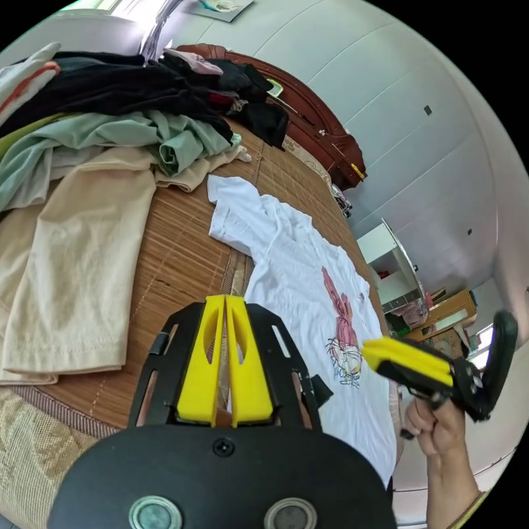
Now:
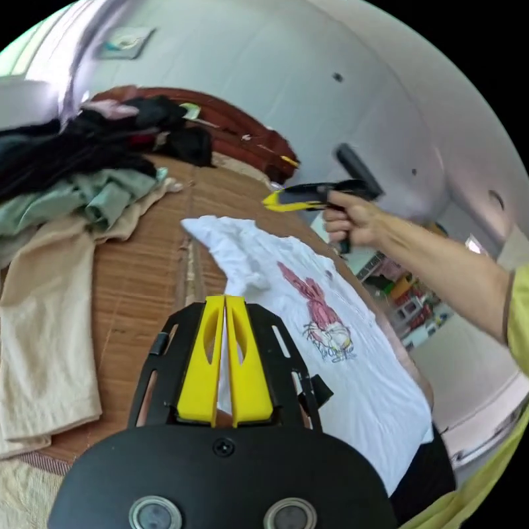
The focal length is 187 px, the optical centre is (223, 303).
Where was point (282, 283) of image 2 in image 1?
[321, 290]
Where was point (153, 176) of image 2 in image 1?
[228, 139]
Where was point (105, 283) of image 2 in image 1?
[159, 228]
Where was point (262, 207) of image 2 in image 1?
[320, 207]
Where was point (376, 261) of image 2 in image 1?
[402, 301]
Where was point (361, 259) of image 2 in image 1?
[390, 294]
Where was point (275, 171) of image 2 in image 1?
[339, 175]
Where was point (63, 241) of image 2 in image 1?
[126, 172]
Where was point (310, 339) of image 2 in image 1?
[329, 354]
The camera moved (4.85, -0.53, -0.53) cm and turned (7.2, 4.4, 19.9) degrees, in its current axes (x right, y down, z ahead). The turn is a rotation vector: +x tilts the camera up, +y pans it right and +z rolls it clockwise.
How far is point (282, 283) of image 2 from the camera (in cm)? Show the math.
Match in image 1: (321, 290)
Lens distortion: too large to triangulate
Estimated depth: about 47.9 cm
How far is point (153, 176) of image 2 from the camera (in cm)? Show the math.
Match in image 1: (228, 139)
Lens distortion: too large to triangulate
Estimated depth: about 53.0 cm
